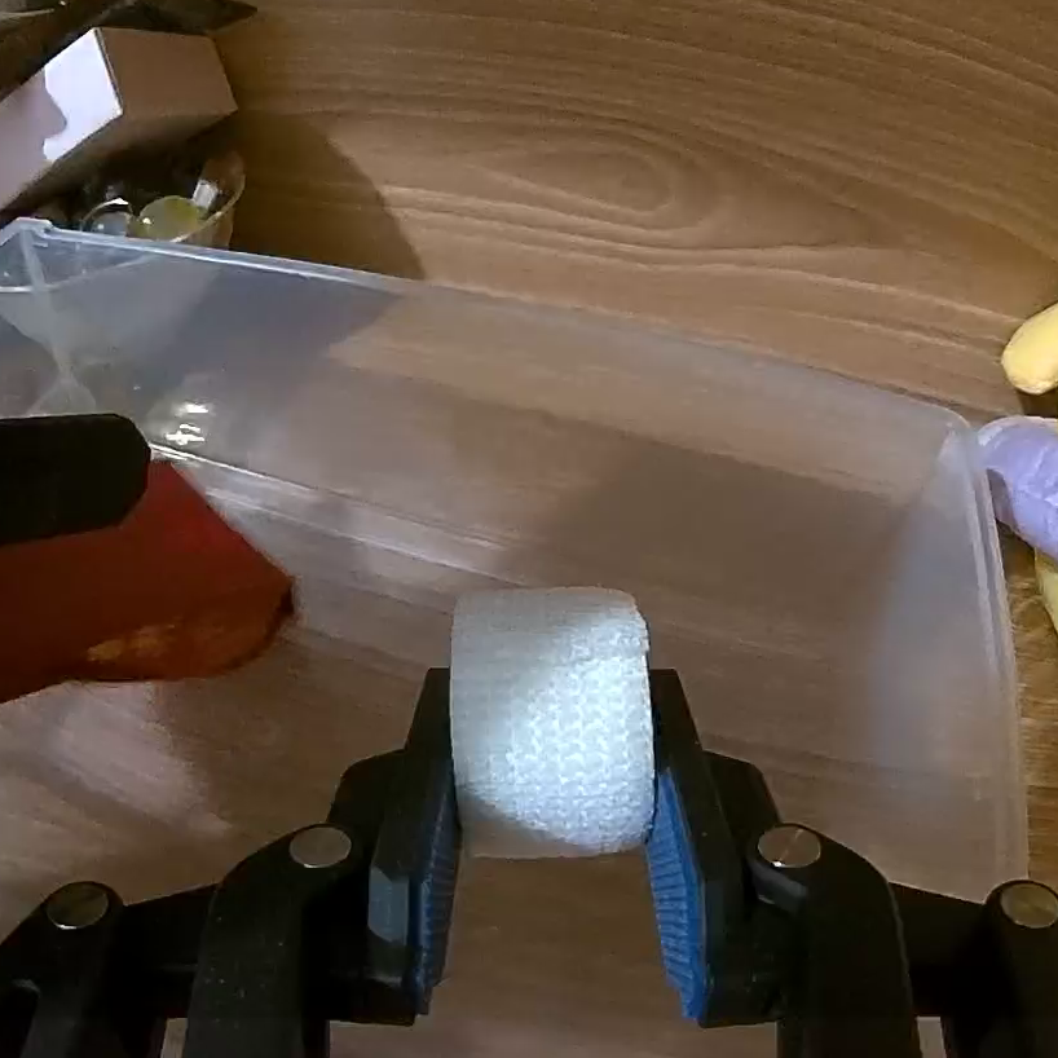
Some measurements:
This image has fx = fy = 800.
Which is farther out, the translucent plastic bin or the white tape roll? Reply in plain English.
Between the translucent plastic bin and the white tape roll, the object deeper in the scene is the translucent plastic bin.
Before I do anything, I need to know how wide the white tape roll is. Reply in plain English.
A gripper closing on the white tape roll needs an opening of about 0.025 meters.
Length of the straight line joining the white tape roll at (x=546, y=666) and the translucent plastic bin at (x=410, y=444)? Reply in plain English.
Measured in 3D, the distance from the white tape roll at (x=546, y=666) to the translucent plastic bin at (x=410, y=444) is 0.112 meters.
